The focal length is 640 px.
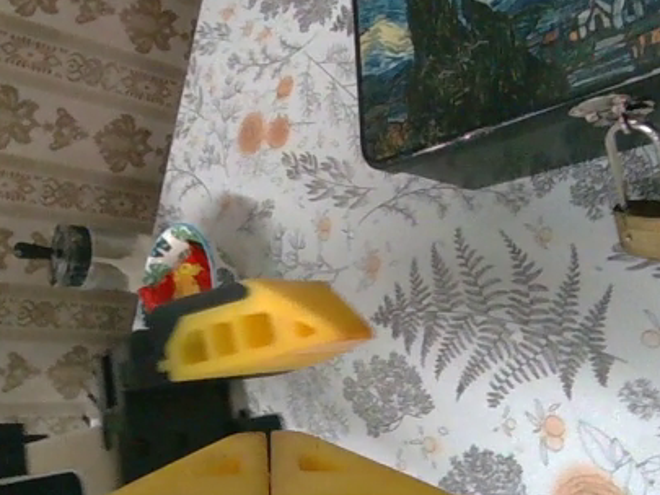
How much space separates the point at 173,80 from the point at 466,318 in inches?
20.13

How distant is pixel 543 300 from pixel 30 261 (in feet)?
1.83

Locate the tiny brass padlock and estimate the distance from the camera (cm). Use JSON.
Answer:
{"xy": [655, 232], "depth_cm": 29.8}

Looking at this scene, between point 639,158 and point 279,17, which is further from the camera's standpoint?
point 279,17

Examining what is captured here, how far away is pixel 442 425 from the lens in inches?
15.44

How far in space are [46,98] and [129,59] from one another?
0.351ft

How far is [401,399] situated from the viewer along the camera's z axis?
16.40 inches

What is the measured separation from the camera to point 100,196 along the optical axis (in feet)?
2.37

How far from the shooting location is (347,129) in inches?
18.84

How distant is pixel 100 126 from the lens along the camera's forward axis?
0.70m

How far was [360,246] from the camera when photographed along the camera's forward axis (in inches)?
17.98

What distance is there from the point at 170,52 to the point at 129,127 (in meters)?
0.10

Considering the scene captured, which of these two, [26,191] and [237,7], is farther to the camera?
[26,191]

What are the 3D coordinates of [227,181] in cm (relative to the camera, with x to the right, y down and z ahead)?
(-9.7, -6.2, 58.9)

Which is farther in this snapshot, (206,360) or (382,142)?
(382,142)

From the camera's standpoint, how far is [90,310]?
0.74 metres

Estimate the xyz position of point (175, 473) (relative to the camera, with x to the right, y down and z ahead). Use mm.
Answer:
(-19, 28, 77)

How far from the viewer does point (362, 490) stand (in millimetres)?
74
